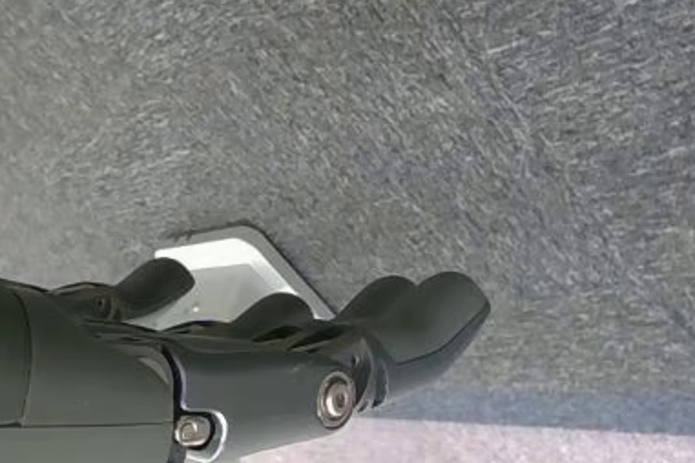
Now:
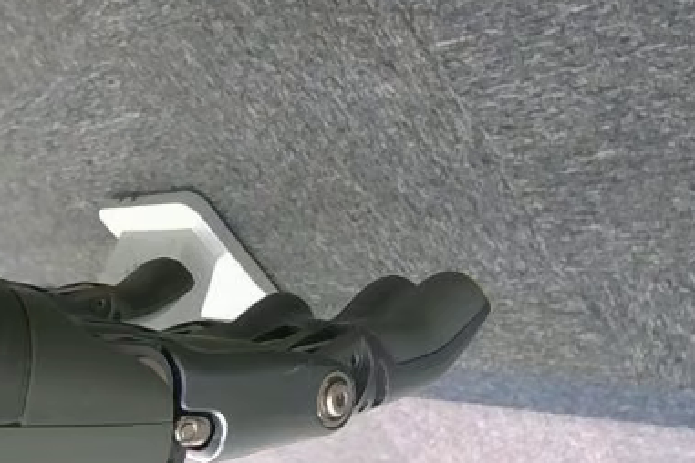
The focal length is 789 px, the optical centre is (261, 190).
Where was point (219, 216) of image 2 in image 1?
[276, 248]
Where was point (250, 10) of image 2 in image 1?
[294, 34]
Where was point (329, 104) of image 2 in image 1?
[381, 124]
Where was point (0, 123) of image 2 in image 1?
[53, 171]
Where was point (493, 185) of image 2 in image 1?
[558, 193]
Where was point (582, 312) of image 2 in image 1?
[665, 322]
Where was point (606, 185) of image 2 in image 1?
[680, 184]
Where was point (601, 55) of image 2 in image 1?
[663, 47]
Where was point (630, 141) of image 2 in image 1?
out of view
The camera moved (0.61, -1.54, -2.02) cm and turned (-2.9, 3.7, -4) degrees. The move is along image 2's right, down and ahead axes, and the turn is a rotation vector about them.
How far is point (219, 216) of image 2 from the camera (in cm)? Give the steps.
Match in image 1: (276, 248)
Lens distortion: small
With the camera's turn undone = (276, 248) rotated by (2.9, -3.7, 4) degrees = (222, 207)
Shift in y = 207 - 216 = -9 px, too small to triangulate
Estimated depth ~ 148.4 cm
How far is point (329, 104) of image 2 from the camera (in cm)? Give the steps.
Match in image 1: (381, 124)
Lens distortion: small
With the camera's turn undone = (381, 124) rotated by (2.9, -3.7, 4) degrees = (336, 91)
Shift in y = 91 - 104 = -13 px
Pixels from centre = 91 - 190 = -99 px
Depth = (focal length * move down - pixels from centre * move ahead) / shift = (789 * (-1.54) - (-99) * (-2.02)) / (-13) = (-1215.06 - 199.98) / (-13) = -1415.04 / (-13) = 108.8 cm
